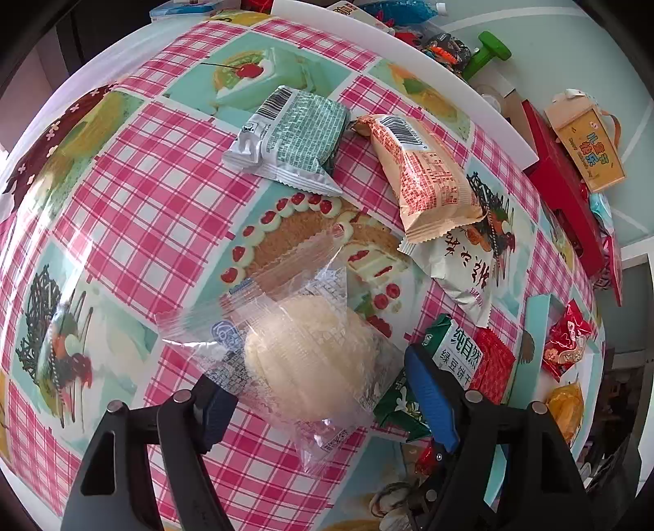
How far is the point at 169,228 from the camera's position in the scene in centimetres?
11.5

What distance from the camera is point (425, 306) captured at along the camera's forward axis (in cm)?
15.4

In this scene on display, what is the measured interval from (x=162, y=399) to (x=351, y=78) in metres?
0.265

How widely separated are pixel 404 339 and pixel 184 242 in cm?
13.7

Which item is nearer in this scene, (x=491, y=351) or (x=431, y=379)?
(x=431, y=379)

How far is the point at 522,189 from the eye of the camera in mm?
205

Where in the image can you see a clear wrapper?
(311, 360)

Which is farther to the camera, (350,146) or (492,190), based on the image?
(492,190)

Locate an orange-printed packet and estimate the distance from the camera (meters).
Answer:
[425, 176], 0.119 meters

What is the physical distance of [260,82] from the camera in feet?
0.468

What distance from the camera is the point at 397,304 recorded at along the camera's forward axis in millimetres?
148

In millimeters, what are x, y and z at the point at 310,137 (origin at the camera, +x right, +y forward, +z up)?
(-8, 120, 78)

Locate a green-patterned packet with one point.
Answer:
(294, 139)

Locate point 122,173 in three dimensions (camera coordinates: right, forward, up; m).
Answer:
(-0.130, 0.110, 0.069)

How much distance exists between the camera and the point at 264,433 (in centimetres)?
11.2

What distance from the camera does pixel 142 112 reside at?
4.57 inches

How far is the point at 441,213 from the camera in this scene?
123 mm

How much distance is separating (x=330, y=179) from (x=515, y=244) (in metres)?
0.198

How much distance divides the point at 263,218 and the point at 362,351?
87mm

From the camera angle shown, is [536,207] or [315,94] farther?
[536,207]
